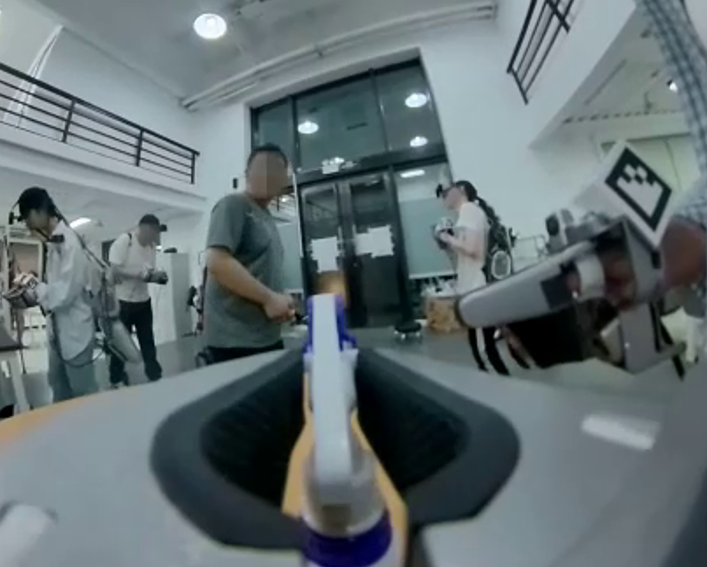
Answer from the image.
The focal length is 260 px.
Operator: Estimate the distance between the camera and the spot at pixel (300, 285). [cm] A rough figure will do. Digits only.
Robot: 421
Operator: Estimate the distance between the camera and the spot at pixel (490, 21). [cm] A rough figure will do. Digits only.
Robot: 272
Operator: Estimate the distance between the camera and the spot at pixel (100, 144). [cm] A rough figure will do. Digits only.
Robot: 219
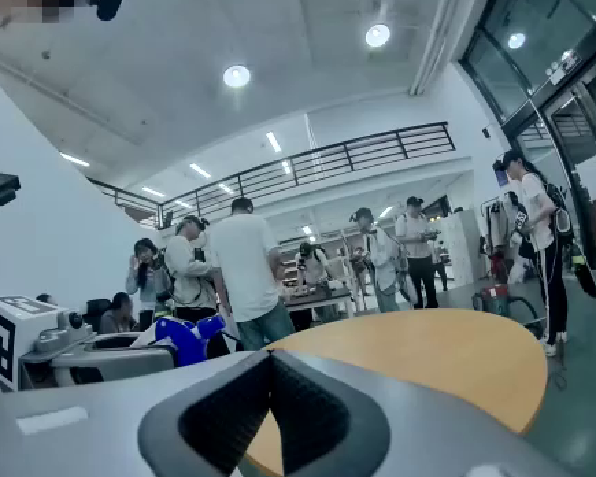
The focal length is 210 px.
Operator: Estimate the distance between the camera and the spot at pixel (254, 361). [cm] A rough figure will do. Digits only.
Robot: 9
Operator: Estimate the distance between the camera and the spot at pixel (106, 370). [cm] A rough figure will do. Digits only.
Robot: 10
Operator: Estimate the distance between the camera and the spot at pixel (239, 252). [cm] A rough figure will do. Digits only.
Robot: 131
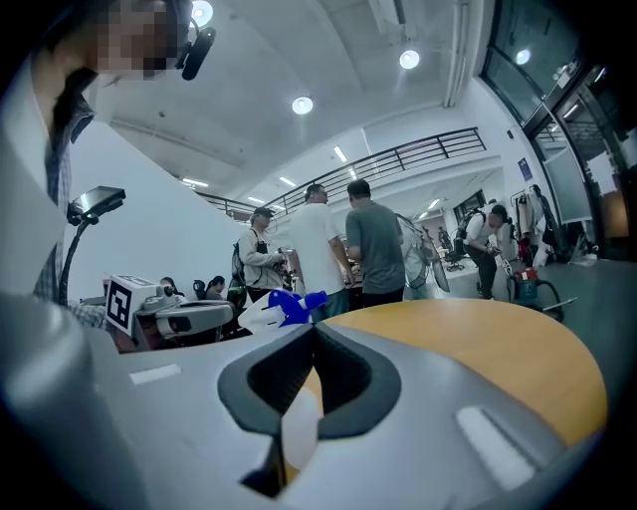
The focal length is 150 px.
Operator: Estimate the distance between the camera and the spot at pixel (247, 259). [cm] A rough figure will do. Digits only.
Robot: 140
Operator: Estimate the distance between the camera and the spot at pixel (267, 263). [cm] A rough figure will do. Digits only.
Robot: 144
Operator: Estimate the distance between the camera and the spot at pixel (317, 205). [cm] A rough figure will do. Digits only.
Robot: 135
